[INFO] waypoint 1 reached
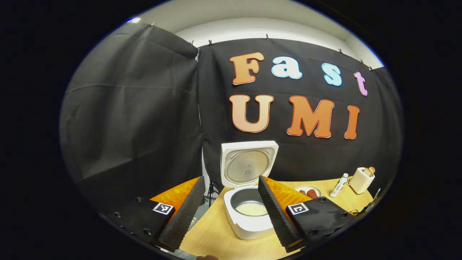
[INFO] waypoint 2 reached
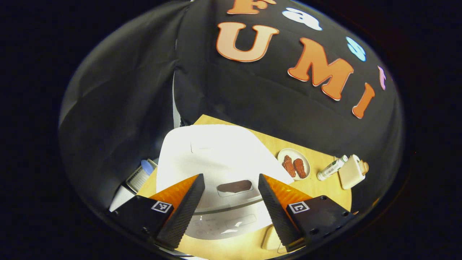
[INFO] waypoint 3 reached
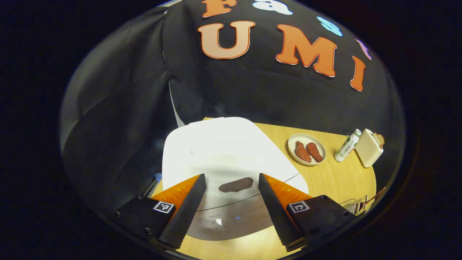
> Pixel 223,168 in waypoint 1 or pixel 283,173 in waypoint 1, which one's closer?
pixel 223,168 in waypoint 1
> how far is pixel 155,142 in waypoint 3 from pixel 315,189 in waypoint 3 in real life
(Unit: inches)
approximately 36.0 in
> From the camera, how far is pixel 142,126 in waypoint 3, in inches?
approximately 21.5 in
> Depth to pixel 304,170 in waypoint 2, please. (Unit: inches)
approximately 16.7 in
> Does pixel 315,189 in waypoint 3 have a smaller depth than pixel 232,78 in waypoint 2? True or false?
true
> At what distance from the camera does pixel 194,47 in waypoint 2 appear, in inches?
approximately 21.1 in
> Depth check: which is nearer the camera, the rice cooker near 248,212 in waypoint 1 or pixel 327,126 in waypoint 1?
the rice cooker near 248,212 in waypoint 1
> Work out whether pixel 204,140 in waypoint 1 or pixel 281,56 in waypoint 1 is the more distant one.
pixel 204,140 in waypoint 1
